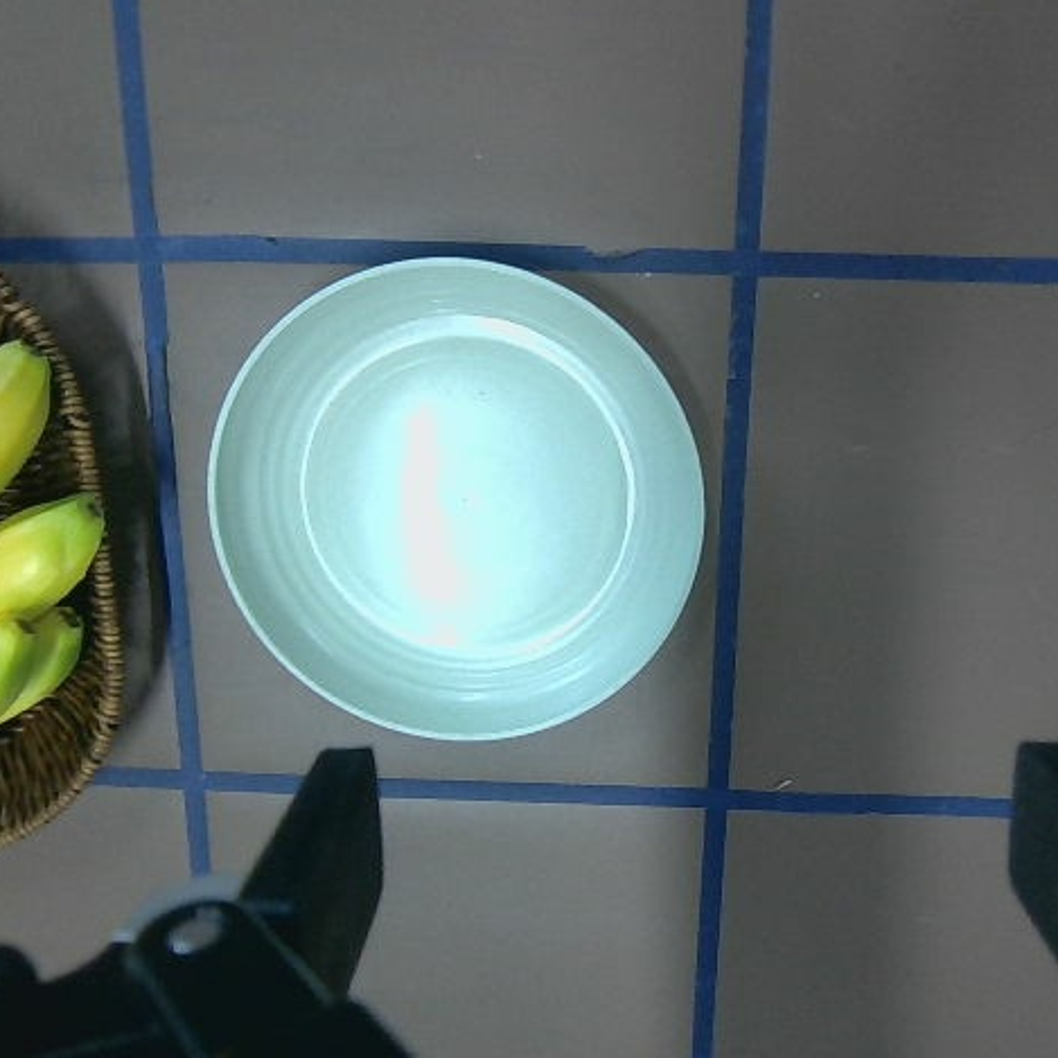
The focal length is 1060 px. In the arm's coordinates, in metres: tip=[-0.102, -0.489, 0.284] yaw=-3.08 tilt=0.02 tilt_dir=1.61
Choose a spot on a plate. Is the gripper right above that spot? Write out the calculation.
Plate: pixel (456, 495)
Where the gripper would land: (662, 457)
Offset right in the image ≈ -0.085 m
Offset up in the image ≈ -0.016 m
Image right, in the arm's axes = (cos(yaw), sin(yaw)) = (cos(-3.08), sin(-3.08)) = (-0.998, -0.062)
Image up, in the arm's axes = (-sin(yaw), cos(yaw)) = (0.062, -0.998)
Move = offset right * image right + offset up * image up = -0.085 * (-0.998, -0.062) + (-0.016) * (0.062, -0.998) = (0.084, 0.021) m
Goal = tip + move = (-0.102, -0.489) + (0.084, 0.021) = (-0.018, -0.468) m
Length of the move = sqrt(0.084^2 + 0.021^2) = 0.087 m
Lined up (within 0.02 m)? 0.087 >= 0.02, so no
